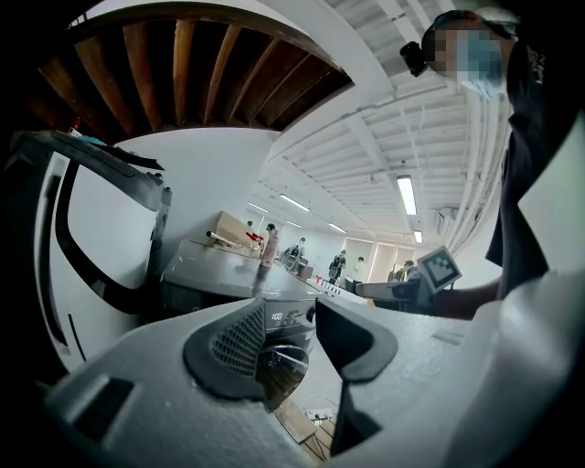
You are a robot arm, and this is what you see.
Between the display at pixel x=275, y=316 and pixel x=363, y=135, the one that lies farther from the camera is pixel x=363, y=135.
Measured in 3D, the distance from pixel x=206, y=254 to the display at pixel x=275, y=316 is 0.41 m.
Between pixel x=323, y=243 and pixel x=206, y=254, the greater distance from the camera belongs to pixel x=323, y=243.
From where the picture was taken, pixel x=251, y=133 is about 1.60 m away.
The distance of pixel x=251, y=133 from pixel x=216, y=233 is about 1.39 m.
Pixel x=354, y=131 sits 1.28 m from the camera.
Pixel x=388, y=156 lies at roughly 1.69 m from the camera.
